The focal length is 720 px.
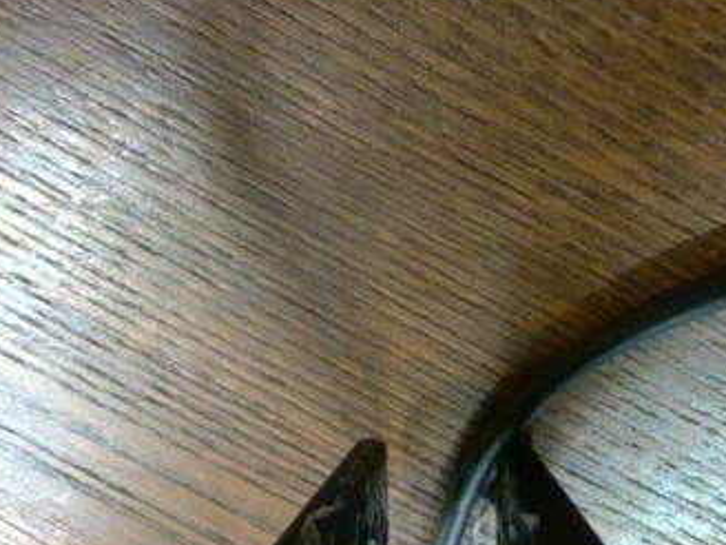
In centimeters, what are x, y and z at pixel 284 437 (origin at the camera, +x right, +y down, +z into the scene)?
(-1.1, 2.3, 10.7)

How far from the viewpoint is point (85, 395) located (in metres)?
0.116

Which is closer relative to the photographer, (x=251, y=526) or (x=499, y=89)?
(x=499, y=89)

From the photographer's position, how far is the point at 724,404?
0.082m

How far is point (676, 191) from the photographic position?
0.074 metres

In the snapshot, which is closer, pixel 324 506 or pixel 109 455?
pixel 324 506

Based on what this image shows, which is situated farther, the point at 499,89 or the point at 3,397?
the point at 3,397

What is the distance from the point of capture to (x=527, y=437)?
9.3 centimetres

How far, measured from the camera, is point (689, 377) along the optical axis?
0.271ft

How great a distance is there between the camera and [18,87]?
96mm

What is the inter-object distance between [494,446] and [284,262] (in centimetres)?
3.6

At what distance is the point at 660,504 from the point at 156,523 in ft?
0.258

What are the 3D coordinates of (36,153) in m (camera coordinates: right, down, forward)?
(-0.042, -0.016, 0.099)

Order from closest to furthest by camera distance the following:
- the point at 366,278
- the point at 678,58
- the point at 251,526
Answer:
the point at 678,58 < the point at 366,278 < the point at 251,526

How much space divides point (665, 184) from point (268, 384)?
5.9 cm

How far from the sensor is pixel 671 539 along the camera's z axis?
0.306ft

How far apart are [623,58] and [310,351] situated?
0.179 ft

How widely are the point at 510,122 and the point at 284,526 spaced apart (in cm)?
7.2

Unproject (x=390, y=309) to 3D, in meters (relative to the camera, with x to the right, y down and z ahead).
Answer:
(0.004, 0.005, 0.092)

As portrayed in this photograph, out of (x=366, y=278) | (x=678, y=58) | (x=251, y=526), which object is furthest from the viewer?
(x=251, y=526)

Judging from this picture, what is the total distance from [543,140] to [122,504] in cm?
9.1

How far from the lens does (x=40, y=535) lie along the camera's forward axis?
134mm

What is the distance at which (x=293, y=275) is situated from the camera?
0.310 feet
